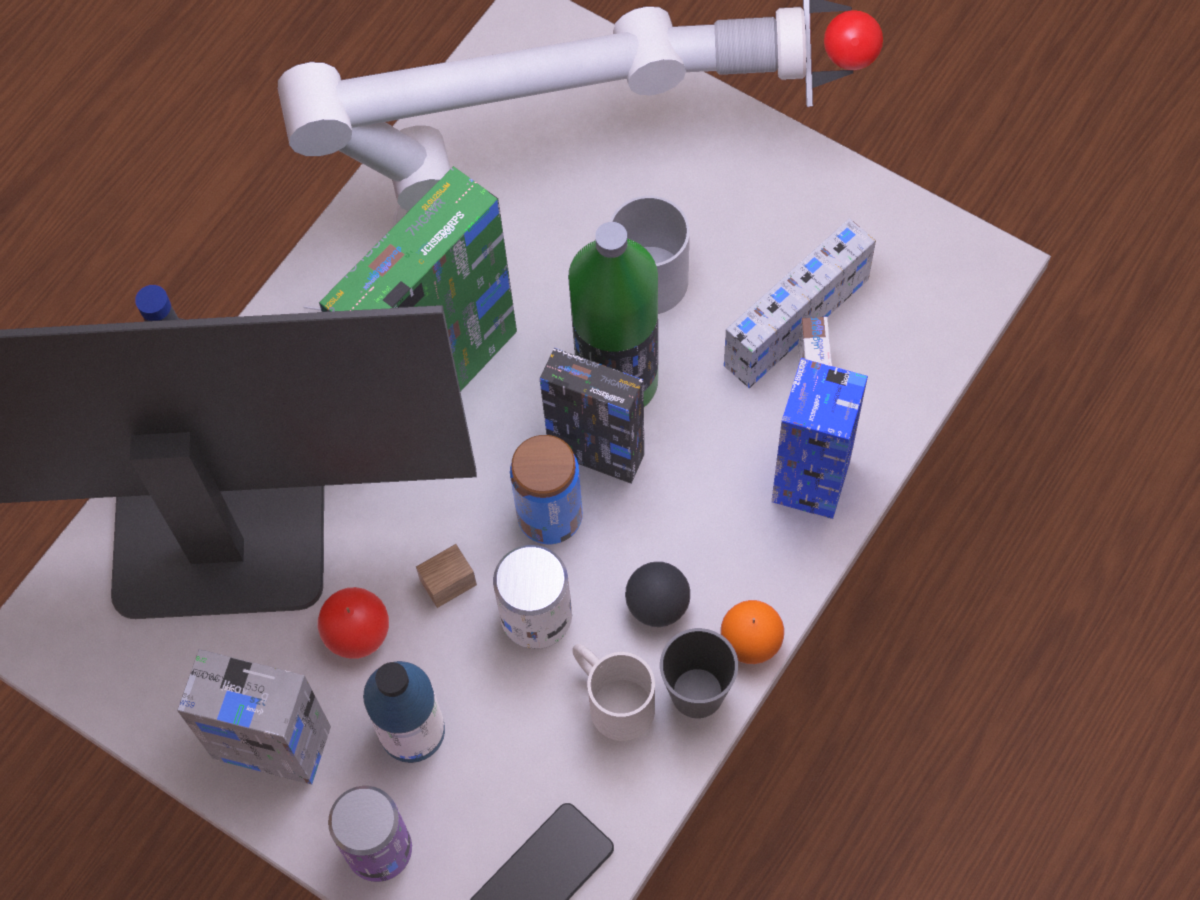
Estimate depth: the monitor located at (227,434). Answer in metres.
~1.92 m
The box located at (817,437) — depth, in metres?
~1.99 m
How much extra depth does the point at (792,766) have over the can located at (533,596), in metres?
~0.68 m
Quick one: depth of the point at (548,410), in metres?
~2.09 m
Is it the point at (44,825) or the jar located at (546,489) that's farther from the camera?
the point at (44,825)
